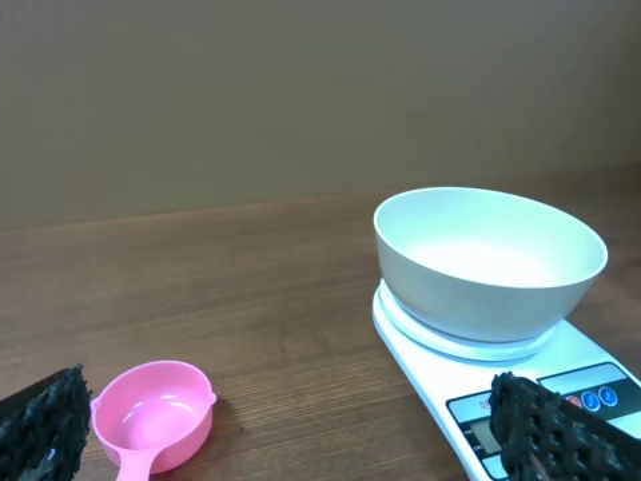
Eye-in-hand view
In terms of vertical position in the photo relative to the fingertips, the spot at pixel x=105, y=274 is further up.
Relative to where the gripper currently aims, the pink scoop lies 4.0 inches to the left and 6.5 inches down.
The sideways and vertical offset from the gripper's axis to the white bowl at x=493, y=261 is 7.0 inches to the right and 4.7 inches down.
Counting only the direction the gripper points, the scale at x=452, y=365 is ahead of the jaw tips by 6.7 inches.
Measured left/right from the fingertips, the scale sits 4.3 inches to the right.
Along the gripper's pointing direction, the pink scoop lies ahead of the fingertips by 5.8 inches.
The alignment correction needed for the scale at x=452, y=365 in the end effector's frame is 4.3 inches to the right and 5.7 inches down.
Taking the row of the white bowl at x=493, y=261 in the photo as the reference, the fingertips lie below it.
